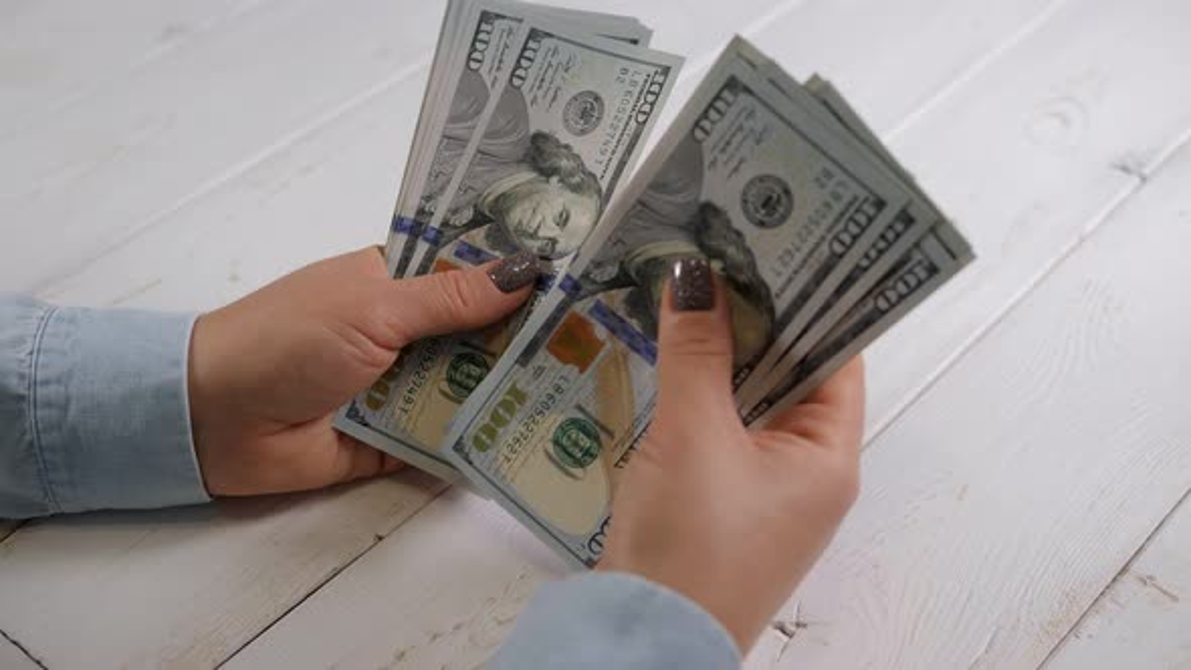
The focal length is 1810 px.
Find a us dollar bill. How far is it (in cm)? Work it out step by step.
Location: (616, 287)
Opposite edges: (495, 497), (806, 114)
Size in the image = √((806 − 495)² + (497 − 114)²) = 493 px
Real size ≈ 15.6 cm
Depth = focal length × real size / size in the image = 1810 × 15.6 / 493 = 57.3 cm
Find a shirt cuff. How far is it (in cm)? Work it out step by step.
Location: (114, 410)
Opposite edges: (99, 311), (128, 507)
Size in the image = √((128 − 99)² + (507 − 311)²) = 198 px
Real size ≈ 6.4 cm
Depth = focal length × real size / size in the image = 1810 × 6.4 / 198 = 58.5 cm
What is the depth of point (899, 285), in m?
0.521
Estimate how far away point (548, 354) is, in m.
0.591
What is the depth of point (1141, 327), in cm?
65.4
